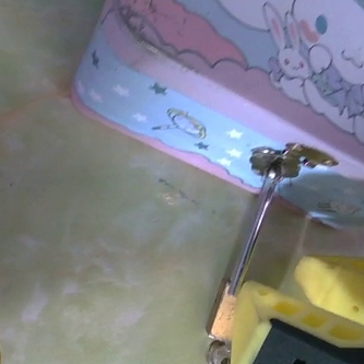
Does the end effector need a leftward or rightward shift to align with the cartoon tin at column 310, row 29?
right
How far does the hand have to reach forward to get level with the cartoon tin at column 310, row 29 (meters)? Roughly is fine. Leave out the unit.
0.10
